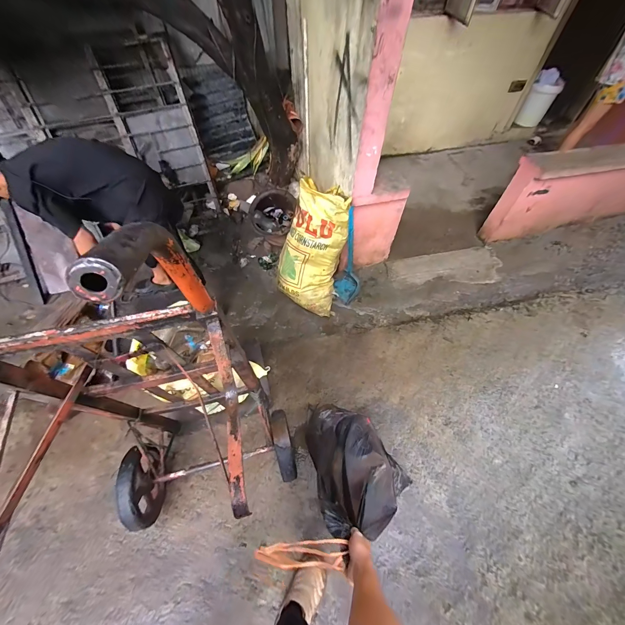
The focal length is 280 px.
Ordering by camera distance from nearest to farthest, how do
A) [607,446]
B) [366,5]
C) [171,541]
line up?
[366,5] → [171,541] → [607,446]

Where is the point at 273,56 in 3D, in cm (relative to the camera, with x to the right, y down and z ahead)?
(-29.3, -191.4, 211.9)

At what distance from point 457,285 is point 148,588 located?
7.587ft

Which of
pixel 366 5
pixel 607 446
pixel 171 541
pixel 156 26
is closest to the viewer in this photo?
pixel 366 5

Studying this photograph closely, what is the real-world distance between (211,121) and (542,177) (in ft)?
7.897

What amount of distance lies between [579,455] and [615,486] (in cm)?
16.1

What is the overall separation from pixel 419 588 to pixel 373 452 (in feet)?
1.637

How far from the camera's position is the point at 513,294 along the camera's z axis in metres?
1.990

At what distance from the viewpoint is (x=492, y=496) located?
47.44 inches

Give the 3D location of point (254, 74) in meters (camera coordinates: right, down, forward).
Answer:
(-0.320, -1.303, 1.550)

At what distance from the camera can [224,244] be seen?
231.2cm

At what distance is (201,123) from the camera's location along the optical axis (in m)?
2.277

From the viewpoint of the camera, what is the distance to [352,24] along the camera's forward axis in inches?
44.84

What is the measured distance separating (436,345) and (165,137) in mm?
2261

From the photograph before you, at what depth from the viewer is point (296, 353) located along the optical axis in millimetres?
1656

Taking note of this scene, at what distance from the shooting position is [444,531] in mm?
1161

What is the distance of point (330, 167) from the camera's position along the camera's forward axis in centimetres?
179.3

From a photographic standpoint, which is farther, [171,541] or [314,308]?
[314,308]

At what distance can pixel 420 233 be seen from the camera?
2200mm

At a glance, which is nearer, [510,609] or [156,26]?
[510,609]

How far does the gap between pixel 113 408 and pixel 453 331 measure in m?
1.744

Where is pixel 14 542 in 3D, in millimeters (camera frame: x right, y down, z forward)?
(-1180, 910, 1120)

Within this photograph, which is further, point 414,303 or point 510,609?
point 414,303
